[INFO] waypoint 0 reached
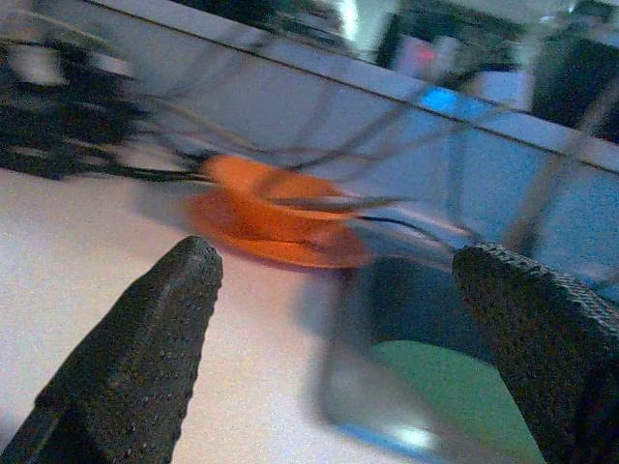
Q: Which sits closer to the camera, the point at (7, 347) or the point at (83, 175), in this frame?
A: the point at (7, 347)
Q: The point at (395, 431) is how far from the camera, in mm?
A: 236 mm
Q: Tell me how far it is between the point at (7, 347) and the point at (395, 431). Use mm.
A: 226 mm
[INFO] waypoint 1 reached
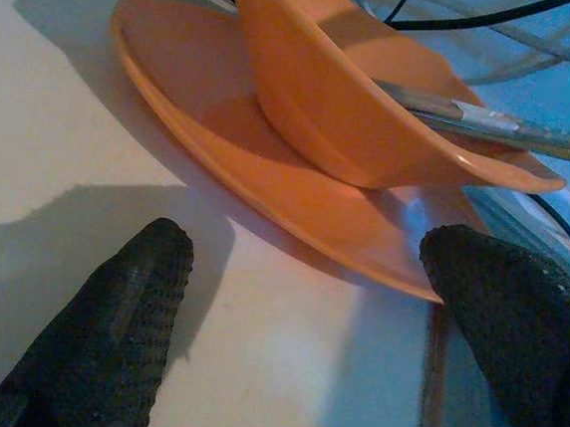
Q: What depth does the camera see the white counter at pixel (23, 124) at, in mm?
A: 107 mm
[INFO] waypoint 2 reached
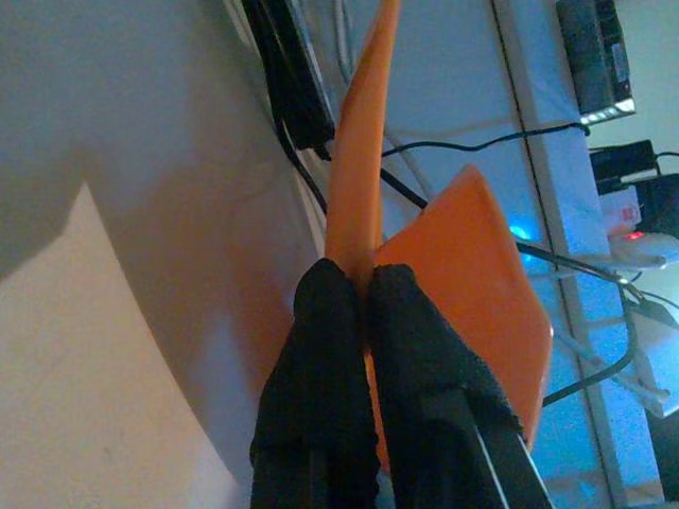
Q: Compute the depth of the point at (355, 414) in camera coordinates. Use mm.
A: 61 mm
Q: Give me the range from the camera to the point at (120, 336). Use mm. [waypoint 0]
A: 63 mm
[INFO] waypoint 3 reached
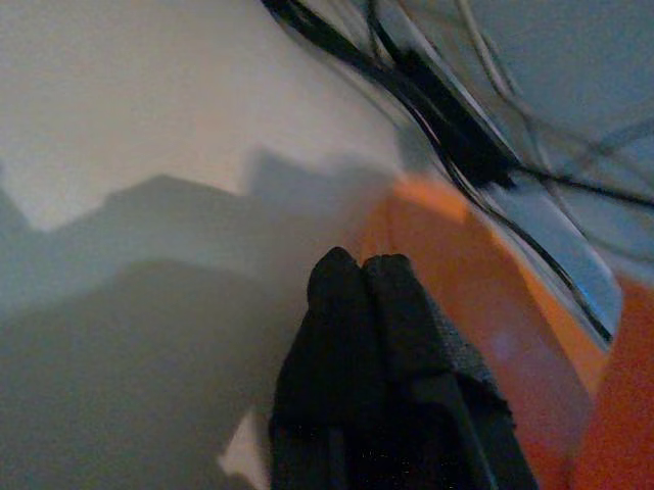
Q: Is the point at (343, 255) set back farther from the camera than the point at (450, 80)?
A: no
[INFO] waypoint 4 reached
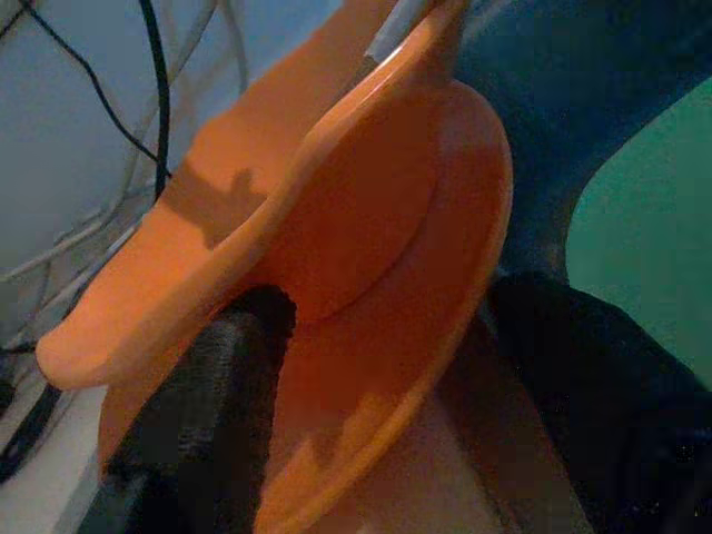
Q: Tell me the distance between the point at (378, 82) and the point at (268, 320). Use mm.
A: 47 mm
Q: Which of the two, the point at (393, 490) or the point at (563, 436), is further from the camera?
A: the point at (393, 490)
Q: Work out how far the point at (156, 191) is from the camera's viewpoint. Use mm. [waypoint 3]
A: 97 mm
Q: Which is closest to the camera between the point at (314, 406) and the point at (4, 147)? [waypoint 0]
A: the point at (314, 406)
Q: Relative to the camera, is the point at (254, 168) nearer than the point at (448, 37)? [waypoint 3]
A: yes
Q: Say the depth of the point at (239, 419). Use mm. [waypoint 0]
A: 213 mm
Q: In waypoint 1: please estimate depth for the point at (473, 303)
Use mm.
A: 81 mm
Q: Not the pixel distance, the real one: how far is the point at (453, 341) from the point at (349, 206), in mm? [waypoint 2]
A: 42 mm
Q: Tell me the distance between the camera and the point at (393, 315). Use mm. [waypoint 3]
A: 68 mm
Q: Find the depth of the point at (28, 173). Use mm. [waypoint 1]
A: 98 mm
